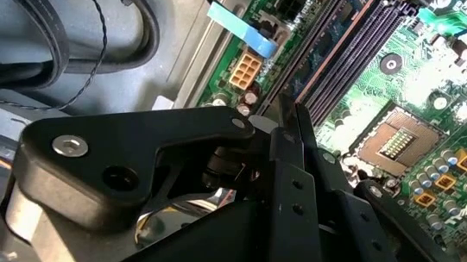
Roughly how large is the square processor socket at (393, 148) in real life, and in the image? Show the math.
Actual size ≈ 4.0 cm
Opposite edges: (382, 168), (414, 115)
Size in pixels = sqrt((414 - 382)^2 + (168 - 115)^2) = 62 px
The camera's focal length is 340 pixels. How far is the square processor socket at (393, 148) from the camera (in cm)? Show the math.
Distance = focal length * actual size / size in pixels = 340 * 4.0 / 62 = 21.9 cm
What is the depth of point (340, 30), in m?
0.17
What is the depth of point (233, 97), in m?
0.19
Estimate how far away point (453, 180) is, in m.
0.22
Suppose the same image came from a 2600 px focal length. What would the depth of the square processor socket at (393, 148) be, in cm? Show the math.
Distance = focal length * actual size / size in pixels = 2600 * 4.0 / 62 = 167.7 cm
